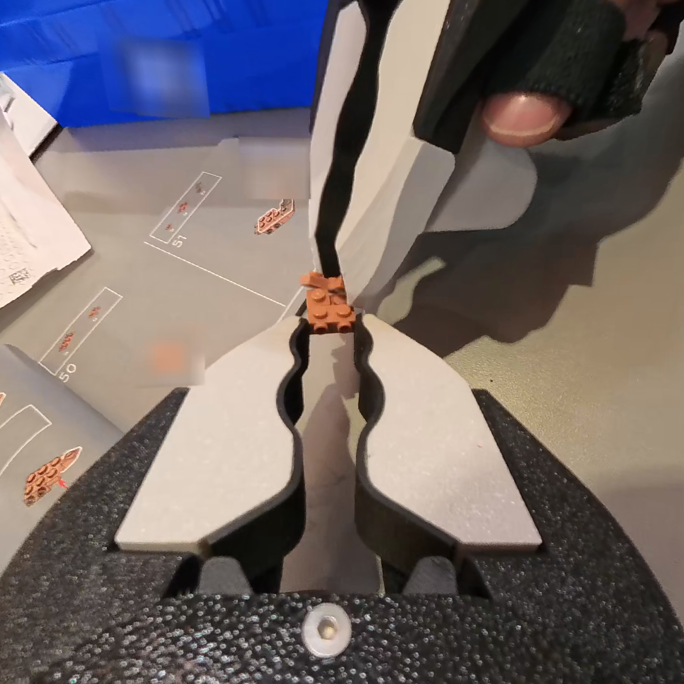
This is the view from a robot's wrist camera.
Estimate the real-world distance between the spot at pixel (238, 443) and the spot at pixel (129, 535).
2.4 centimeters
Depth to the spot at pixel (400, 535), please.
6.7 centimeters
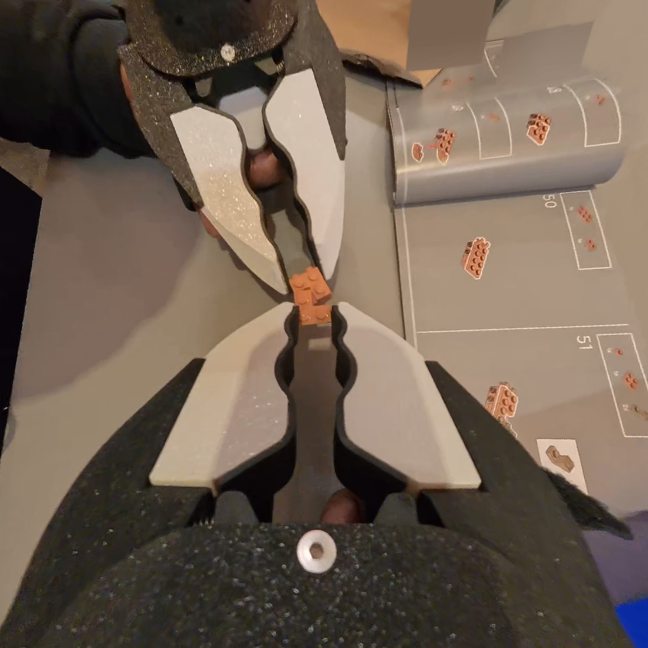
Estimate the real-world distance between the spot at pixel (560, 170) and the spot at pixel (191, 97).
20.7 centimeters
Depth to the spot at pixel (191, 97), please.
14.9 centimeters
